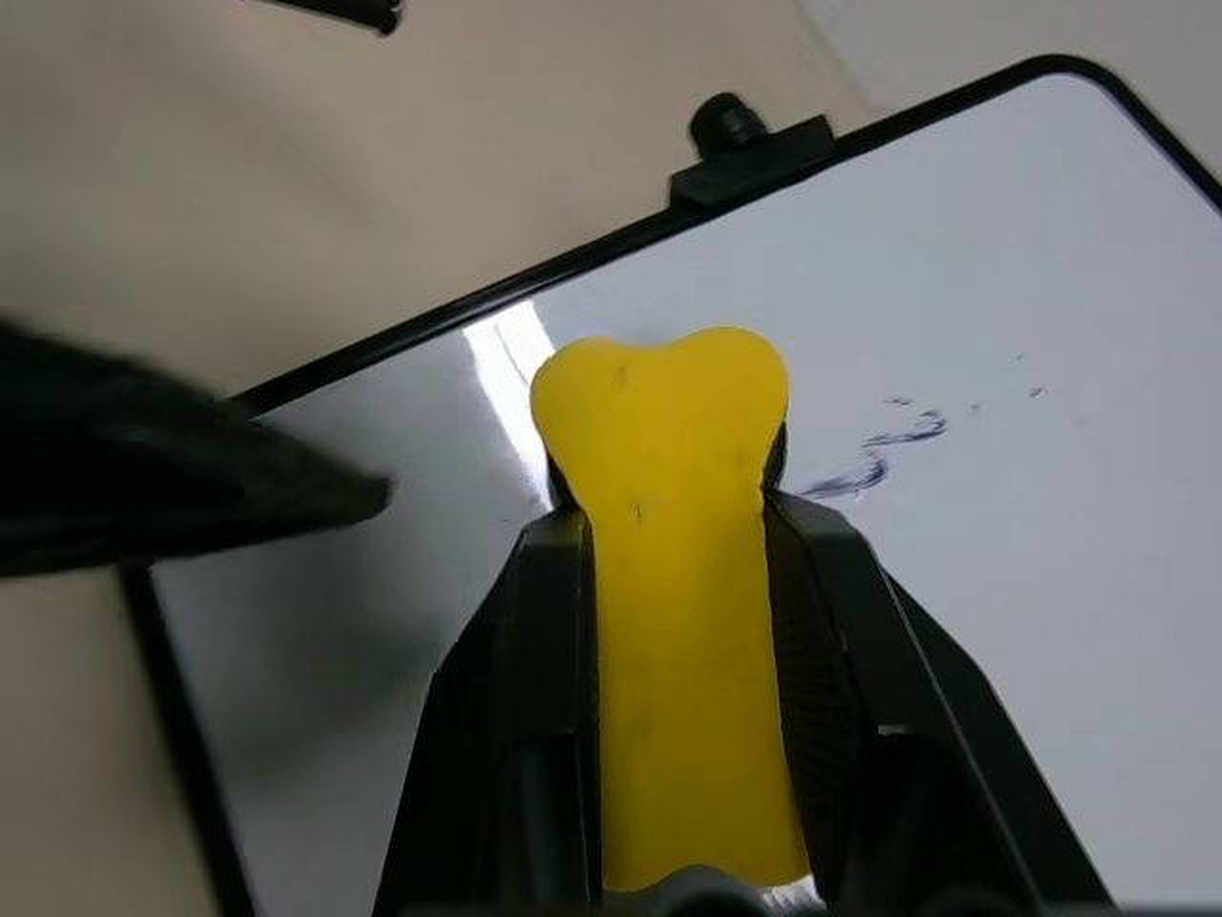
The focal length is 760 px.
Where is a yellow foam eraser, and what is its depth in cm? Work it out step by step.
Pixel: (659, 434)
Edges: (656, 349), (681, 866)
Span in the image = √((681 − 656)² + (866 − 349)²) = 518 px
True span ≈ 6.4 cm
Depth = focal length × true span / span in the image = 760 × 6.4 / 518 = 9.4 cm
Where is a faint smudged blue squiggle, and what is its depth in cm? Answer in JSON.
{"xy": [871, 467], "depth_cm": 12.1}
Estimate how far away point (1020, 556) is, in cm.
11.5
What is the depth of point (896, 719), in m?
0.061
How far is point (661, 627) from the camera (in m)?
0.089
